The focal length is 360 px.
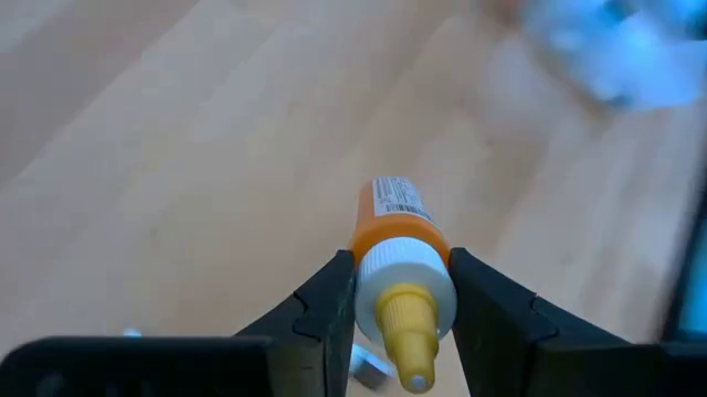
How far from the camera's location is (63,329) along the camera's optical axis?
19.0 cm

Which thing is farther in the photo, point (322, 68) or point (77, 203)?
point (322, 68)

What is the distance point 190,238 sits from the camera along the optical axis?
0.715ft

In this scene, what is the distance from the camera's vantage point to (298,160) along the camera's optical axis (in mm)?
248

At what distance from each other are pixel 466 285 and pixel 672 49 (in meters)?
0.425

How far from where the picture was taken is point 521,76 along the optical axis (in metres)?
0.332

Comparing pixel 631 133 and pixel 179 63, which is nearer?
pixel 179 63

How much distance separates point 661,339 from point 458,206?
9.70 inches

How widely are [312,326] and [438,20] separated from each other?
1.040ft

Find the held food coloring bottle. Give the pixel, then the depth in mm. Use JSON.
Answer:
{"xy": [400, 238], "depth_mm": 97}

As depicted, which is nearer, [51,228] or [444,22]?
[51,228]

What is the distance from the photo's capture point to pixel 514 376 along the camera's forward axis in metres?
0.063

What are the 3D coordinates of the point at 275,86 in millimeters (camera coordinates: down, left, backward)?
(-82, 57, -251)

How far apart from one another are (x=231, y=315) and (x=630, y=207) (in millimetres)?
380

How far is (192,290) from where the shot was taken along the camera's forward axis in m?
0.213

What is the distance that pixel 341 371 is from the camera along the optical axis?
0.257 feet

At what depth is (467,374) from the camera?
0.083m

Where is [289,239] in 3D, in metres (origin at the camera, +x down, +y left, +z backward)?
(0.025, 0.044, -0.238)
